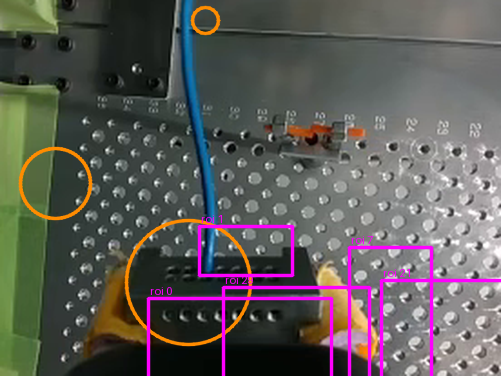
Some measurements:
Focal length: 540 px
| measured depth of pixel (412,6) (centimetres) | 37.9 |
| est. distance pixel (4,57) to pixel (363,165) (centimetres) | 28.4 |
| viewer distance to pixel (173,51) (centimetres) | 39.6 |
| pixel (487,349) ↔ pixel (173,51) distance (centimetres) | 29.7 |
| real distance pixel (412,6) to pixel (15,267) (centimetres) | 34.2 |
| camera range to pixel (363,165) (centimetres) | 38.1 |
